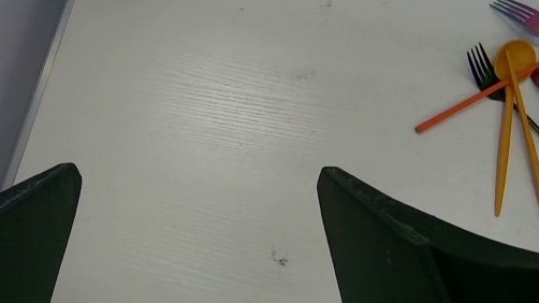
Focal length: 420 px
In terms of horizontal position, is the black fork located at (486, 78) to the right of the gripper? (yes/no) yes
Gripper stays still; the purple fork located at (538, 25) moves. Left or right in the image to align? left
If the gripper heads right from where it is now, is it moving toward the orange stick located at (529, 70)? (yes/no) yes
